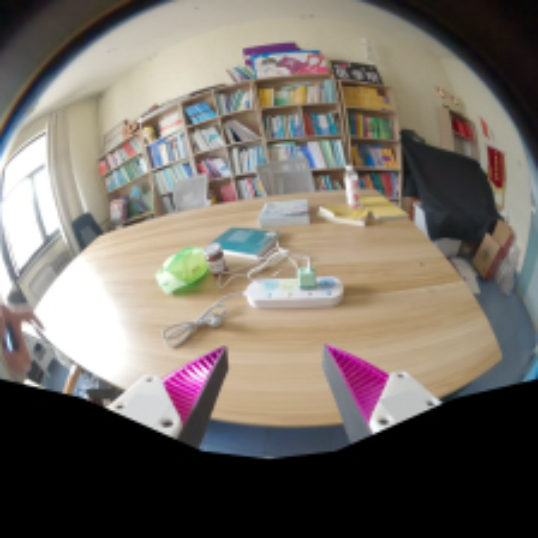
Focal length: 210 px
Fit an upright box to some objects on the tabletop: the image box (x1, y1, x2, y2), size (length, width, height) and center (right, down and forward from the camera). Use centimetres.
white power strip: [245, 276, 343, 307], [22.4, 7.1, 3.4], [6.1, 6.1, 49.8] cm

